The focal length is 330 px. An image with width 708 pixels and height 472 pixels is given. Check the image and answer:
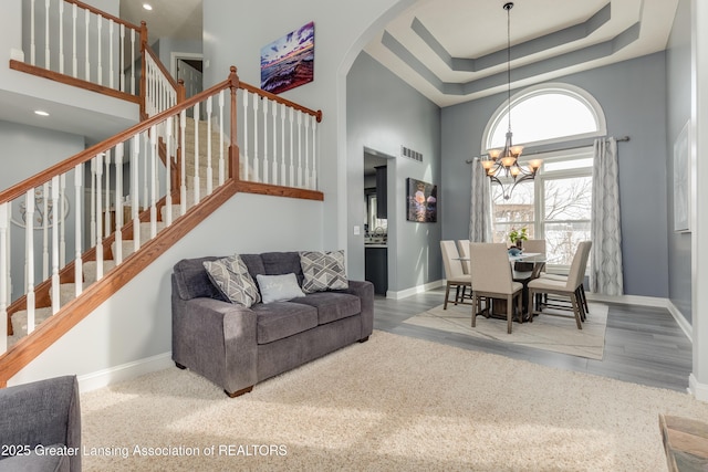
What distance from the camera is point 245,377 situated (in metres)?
2.16

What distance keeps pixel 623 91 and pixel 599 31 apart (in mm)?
1049

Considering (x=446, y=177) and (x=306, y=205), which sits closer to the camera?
(x=306, y=205)

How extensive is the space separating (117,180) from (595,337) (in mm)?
4530

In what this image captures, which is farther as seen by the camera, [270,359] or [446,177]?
[446,177]

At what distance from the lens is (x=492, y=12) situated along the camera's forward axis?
179 inches

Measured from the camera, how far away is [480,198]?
6363 millimetres

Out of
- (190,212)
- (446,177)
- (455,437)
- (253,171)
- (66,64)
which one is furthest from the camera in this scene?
(446,177)

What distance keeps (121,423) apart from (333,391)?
3.98ft

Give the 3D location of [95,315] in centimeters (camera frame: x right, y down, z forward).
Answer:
(-177, 55, 228)

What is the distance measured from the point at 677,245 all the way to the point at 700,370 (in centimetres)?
257

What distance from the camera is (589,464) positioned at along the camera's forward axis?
1.52 meters

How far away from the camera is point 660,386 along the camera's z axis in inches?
90.3

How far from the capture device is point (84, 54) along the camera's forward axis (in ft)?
15.0

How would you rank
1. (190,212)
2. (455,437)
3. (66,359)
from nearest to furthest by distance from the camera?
(455,437) < (66,359) < (190,212)

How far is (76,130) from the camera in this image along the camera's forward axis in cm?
466

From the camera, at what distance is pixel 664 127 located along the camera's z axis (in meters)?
4.79

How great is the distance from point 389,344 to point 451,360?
0.62 m

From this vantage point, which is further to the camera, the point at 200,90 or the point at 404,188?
the point at 200,90

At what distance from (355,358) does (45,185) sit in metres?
2.50

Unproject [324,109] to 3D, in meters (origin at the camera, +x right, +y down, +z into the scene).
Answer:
(-0.35, -1.50, 3.96)

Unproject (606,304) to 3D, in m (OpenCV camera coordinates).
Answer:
(3.72, 1.01, 4.89)

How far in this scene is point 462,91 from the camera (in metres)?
6.42
